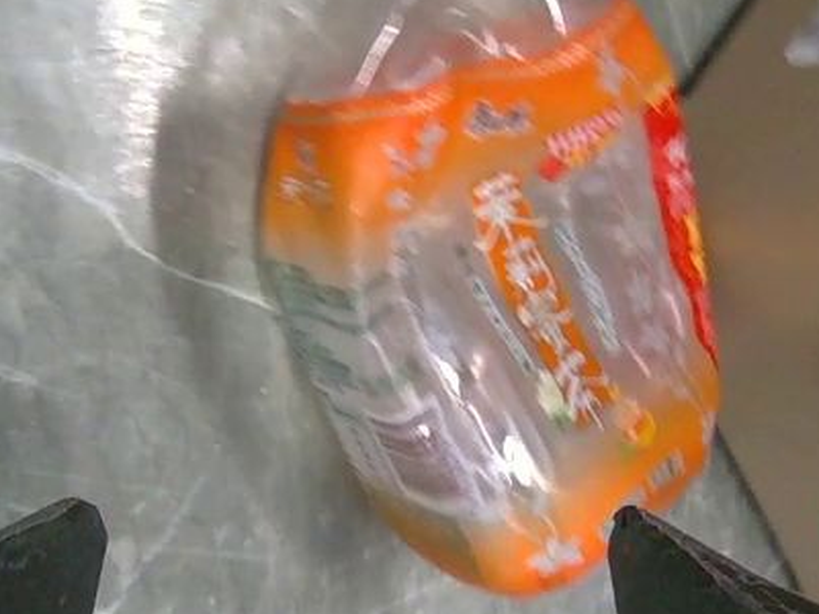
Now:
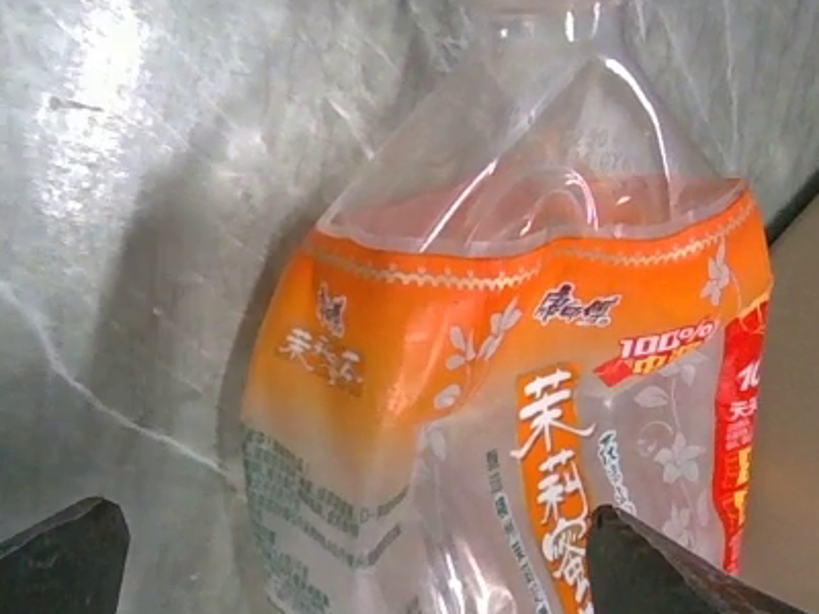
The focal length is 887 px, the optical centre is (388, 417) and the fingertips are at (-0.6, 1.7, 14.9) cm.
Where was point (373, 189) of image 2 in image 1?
[323, 63]
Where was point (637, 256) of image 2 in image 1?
[533, 69]
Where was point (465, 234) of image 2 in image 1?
[384, 77]
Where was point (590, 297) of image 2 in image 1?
[507, 110]
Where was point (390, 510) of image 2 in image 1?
[375, 289]
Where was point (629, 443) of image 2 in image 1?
[583, 227]
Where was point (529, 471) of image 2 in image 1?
[496, 259]
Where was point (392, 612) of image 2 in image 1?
[394, 366]
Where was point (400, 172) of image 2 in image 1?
[341, 46]
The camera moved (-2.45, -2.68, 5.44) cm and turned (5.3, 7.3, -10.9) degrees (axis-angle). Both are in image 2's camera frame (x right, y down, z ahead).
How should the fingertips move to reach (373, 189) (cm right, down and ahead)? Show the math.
Match in image 1: (323, 63)
Lens distortion: small
Without the rotation = (323, 63) rotated by (-5.3, -7.3, 10.9) degrees = (272, 135)
Shift in x = 272 - 373 = -101 px
Pixels from centre = 272 - 388 = -116 px
Depth = (focal length * move right - pixels from centre * move ahead) / shift = (887 * (-2.45) - (-116) * 5.44) / (-101) = (-2173.15 - (-631.04)) / (-101) = -1542.11 / (-101) = 15.3 cm
Right of the camera = (x - centre x) * depth / focal length = (373 - 388) * 15.3 / 887 = -0.3 cm
Down from the camera = (y - centre y) * depth / focal length = (189 - 417) * 15.3 / 887 = -3.9 cm
From the fingertips = (right, down, depth) - fingertips = (-0.3, -3.9, 15.3) - (-0.6, 1.7, 14.9) = (0.3, -5.6, 0.4) cm
Between the fingers? no
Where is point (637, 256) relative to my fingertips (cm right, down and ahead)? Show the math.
Match in image 1: (533, 69)
Lens distortion: small
Without the rotation = (533, 69) rotated by (-5.3, -7.3, 10.9) degrees = (469, 186)
Shift in x = 469 - 637 = -168 px
Pixels from centre = 469 - 388 = 81 px
Depth = (focal length * move right - pixels from centre * move ahead) / shift = (887 * (-2.45) - 81 * 5.44) / (-168) = (-2173.15 - 440.64) / (-168) = -2613.79 / (-168) = 15.6 cm
Right of the camera = (x - centre x) * depth / focal length = (637 - 388) * 15.6 / 887 = 4.4 cm
Down from the camera = (y - centre y) * depth / focal length = (256 - 417) * 15.6 / 887 = -2.8 cm
From the fingertips = (right, down, depth) - fingertips = (4.4, -2.8, 15.6) - (-0.6, 1.7, 14.9) = (5.0, -4.5, 0.7) cm
Between the fingers? no
